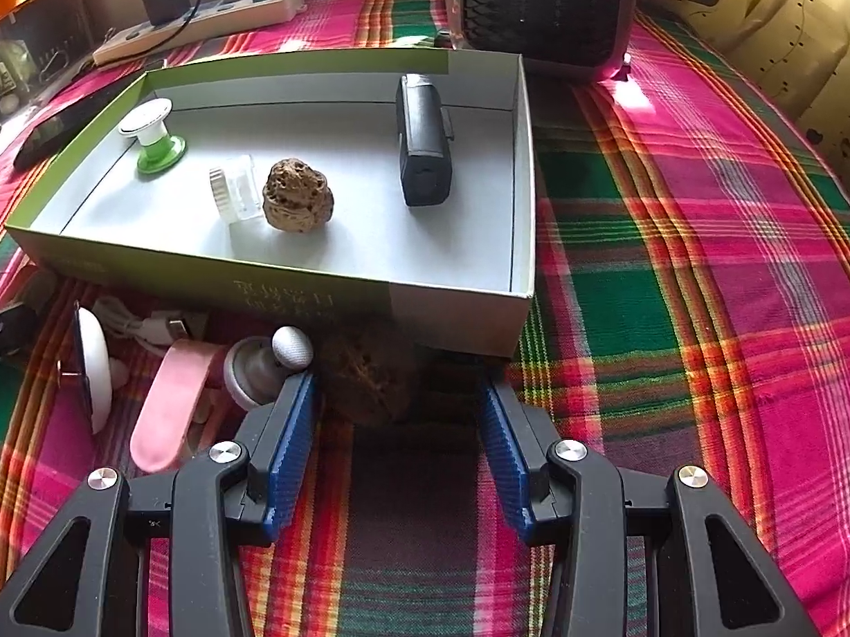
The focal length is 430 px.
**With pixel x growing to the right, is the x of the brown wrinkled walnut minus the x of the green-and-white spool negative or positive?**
Positive

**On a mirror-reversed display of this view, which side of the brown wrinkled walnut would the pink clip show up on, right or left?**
Right

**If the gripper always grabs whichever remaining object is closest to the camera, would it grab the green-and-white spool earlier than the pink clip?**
No

